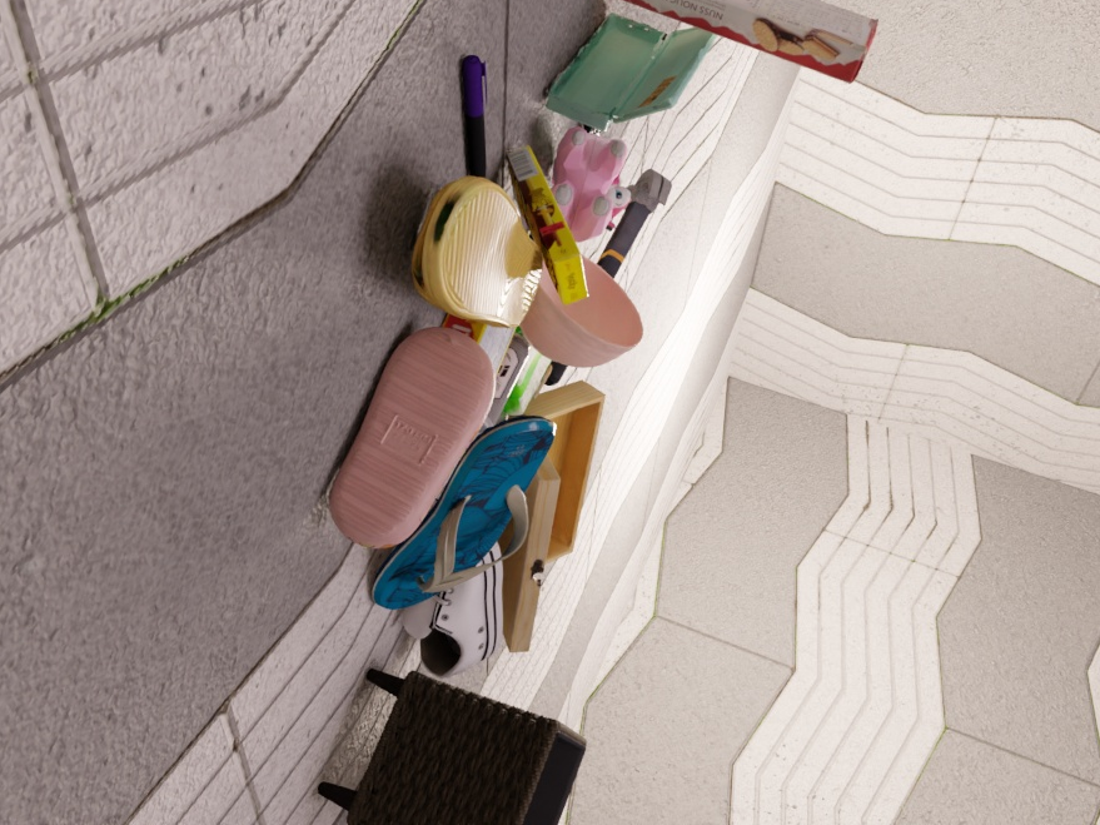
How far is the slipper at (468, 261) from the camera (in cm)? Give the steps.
Edges: (473, 176), (473, 322)
True size across the line of sight ≈ 11.9 cm
Size in pixels = 322 − 176 = 146 px
Focal length ≈ 1150 px
Depth = focal length × true size / size in pixels = 1150 × 11.9 / 146 = 93.7 cm
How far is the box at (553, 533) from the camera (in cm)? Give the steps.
Edges: (569, 384), (514, 651)
True size across the line of sight ≈ 32.9 cm
Size in pixels = √((569 − 514)² + (651 − 384)²) = 273 px
Depth = focal length × true size / size in pixels = 1150 × 32.9 / 273 = 138.6 cm
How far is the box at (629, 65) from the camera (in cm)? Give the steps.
Edges: (545, 105), (714, 37)
True size across the line of sight ≈ 18.1 cm
Size in pixels = √((714 − 545)² + (105 − 37)²) = 182 px
Depth = focal length × true size / size in pixels = 1150 × 18.1 / 182 = 114.4 cm
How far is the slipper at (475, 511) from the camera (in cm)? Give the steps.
Edges: (541, 416), (397, 610)
True size across the line of sight ≈ 21.8 cm
Size in pixels = √((541 − 397)² + (610 − 416)²) = 242 px
Depth = focal length × true size / size in pixels = 1150 × 21.8 / 242 = 103.6 cm
